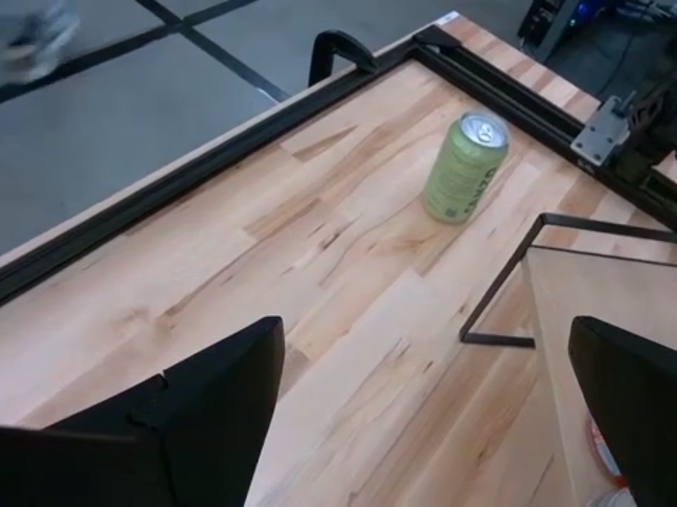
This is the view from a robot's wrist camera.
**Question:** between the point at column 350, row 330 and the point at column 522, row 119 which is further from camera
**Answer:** The point at column 522, row 119.

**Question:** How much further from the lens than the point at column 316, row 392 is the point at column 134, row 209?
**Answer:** Roughly 65 millimetres.

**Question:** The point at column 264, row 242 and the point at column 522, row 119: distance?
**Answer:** Roughly 440 millimetres.

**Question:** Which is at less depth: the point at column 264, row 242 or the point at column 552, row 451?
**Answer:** The point at column 552, row 451.

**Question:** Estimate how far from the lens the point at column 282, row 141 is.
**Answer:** Roughly 575 millimetres.

